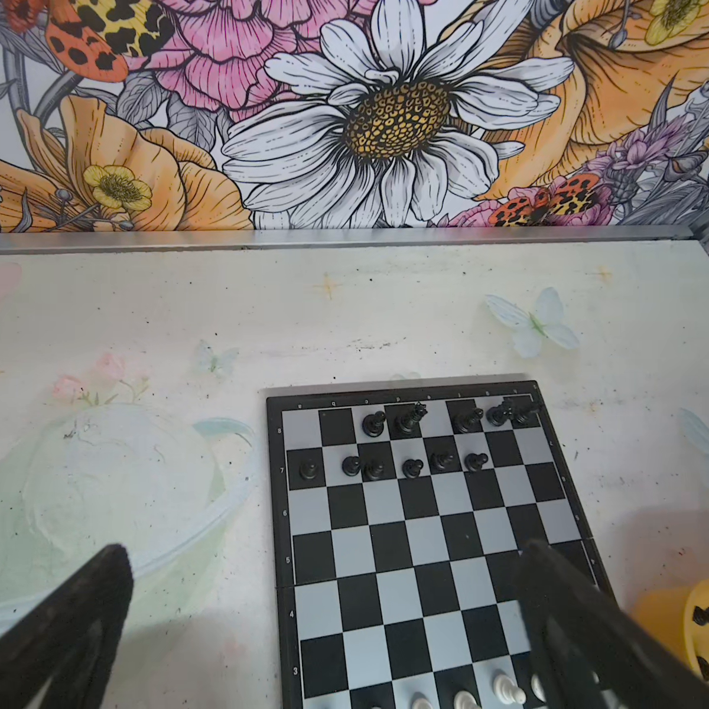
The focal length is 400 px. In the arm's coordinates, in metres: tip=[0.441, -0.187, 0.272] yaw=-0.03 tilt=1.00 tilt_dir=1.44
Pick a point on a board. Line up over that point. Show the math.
Board: pixel (418, 553)
Where the gripper would land: (272, 586)
Error right in the picture ≈ 0.117 m
Error up in the picture ≈ 0.021 m
Picture right, in the arm's axes = (cos(yaw), sin(yaw)) = (cos(-0.03), sin(-0.03)) = (1.000, -0.030)
Picture up, in the arm's axes = (-sin(yaw), cos(yaw)) = (0.030, 1.000)
Move = error right × picture right + error up × picture up = 0.117 × (1.000, -0.030) + 0.021 × (0.030, 1.000) = (0.118, 0.017) m
Target = tip + move = (0.441, -0.187) + (0.118, 0.017) = (0.559, -0.170) m
Length of the move = √(0.118² + 0.017²) = 0.119 m
Lined up to begin with (within 0.02 m)? 0.119 ≥ 0.02, so no
